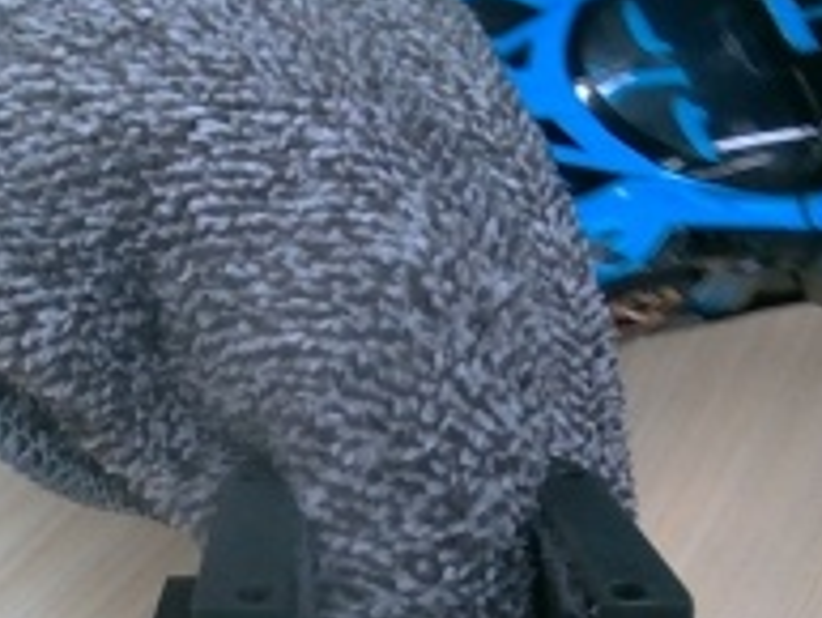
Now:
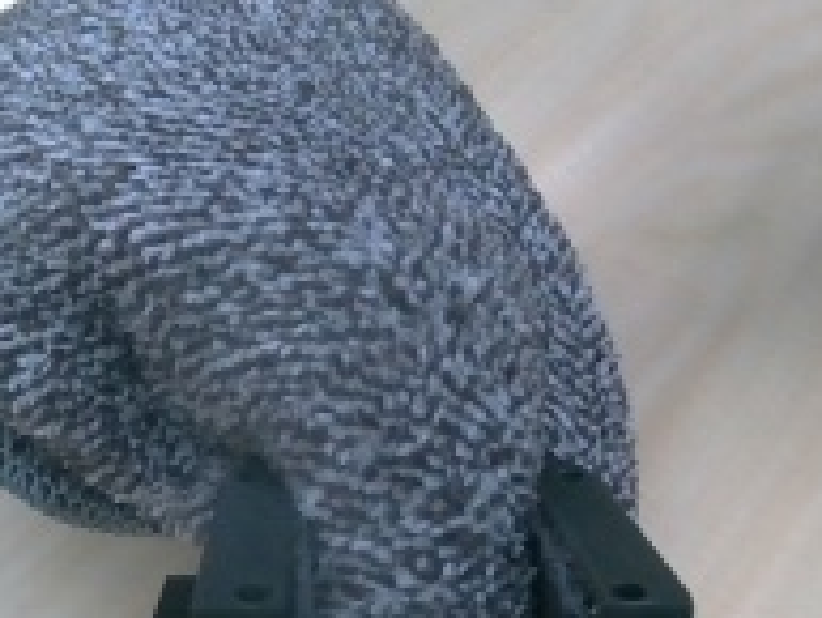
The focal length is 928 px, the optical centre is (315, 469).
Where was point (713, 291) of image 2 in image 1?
hidden
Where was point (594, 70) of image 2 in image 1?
hidden
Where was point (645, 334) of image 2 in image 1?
hidden
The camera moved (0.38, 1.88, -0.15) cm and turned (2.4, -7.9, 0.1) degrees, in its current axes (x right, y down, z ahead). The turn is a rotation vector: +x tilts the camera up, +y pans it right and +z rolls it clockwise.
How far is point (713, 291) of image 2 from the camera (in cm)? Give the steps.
Match in image 1: hidden, so can't triangulate
Estimated depth ≈ 21.6 cm
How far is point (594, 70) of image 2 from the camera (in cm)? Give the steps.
Match in image 1: hidden, so can't triangulate
Estimated depth ≈ 25.0 cm
